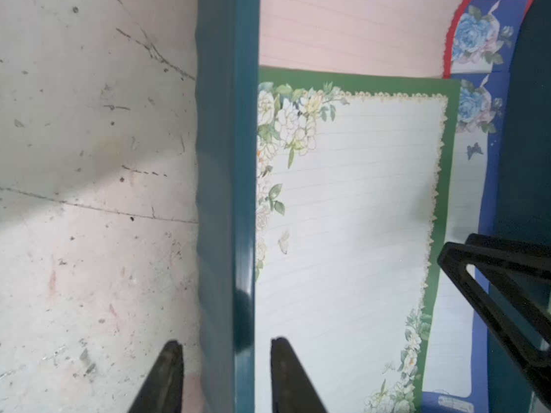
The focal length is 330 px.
I want to know how far the stationery paper at 354,135 is from the camera. Use a full sentence.
Along the camera's viewing axis, the stationery paper at 354,135 is 19.4 centimeters out.
Which way must you shift to be aligned with the stationery paper at 354,135: left or right? Use a full sentence.
In this image, the stationery paper at 354,135 sits on the gripper's right.
Along the hand's up/down axis, how far is the stationery paper at 354,135 from the gripper's pointing line? Use a full sentence.
In the tool frame, the up-or-down offset from the tool line to the stationery paper at 354,135 is 1.8 centimeters up.
